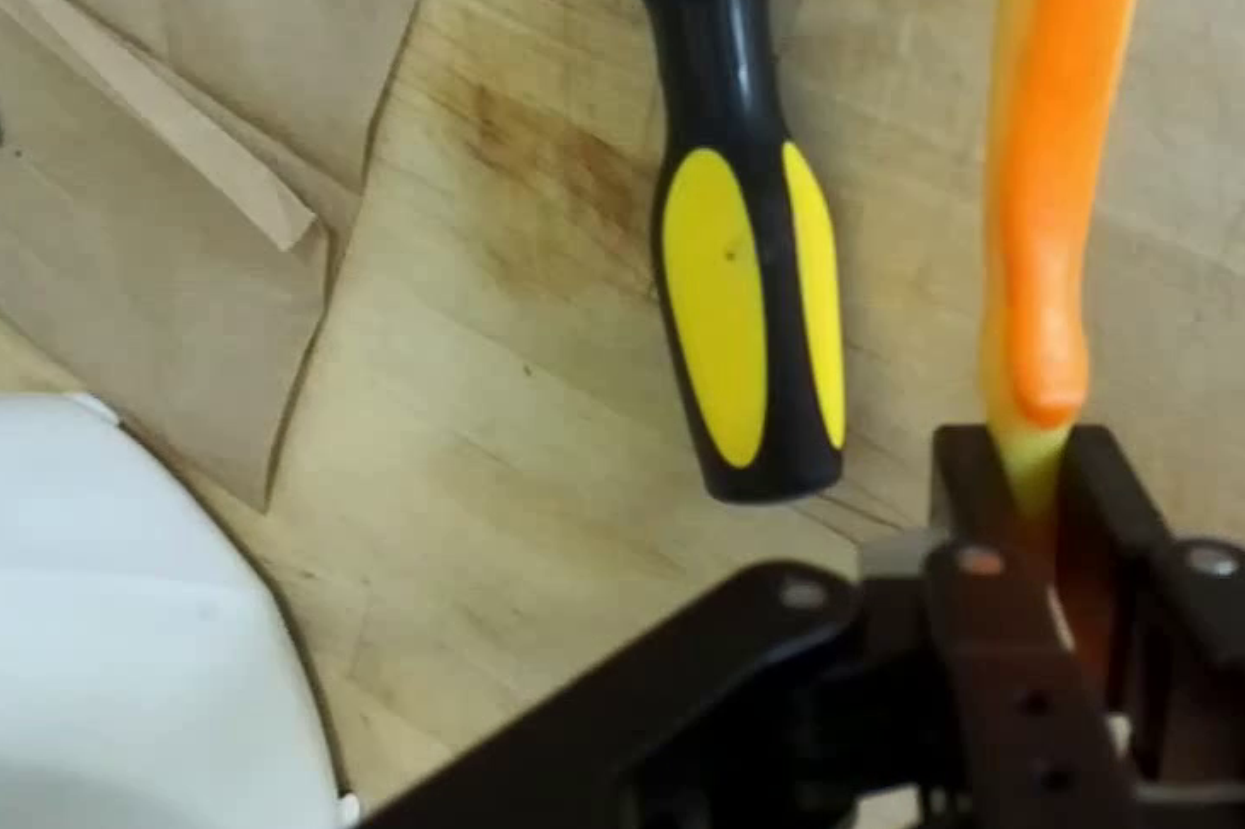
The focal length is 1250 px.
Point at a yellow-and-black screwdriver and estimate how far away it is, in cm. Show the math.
Location: (753, 274)
Edges: (656, 183), (808, 163)
Size in the image = √((808 − 656)² + (183 − 163)²) = 153 px
Real size ≈ 2.5 cm
Depth = focal length × real size ÷ size in the image = 1250 × 2.5 ÷ 153 = 20.4 cm
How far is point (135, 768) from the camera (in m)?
0.243
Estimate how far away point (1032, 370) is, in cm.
15.8
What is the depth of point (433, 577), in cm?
27.1
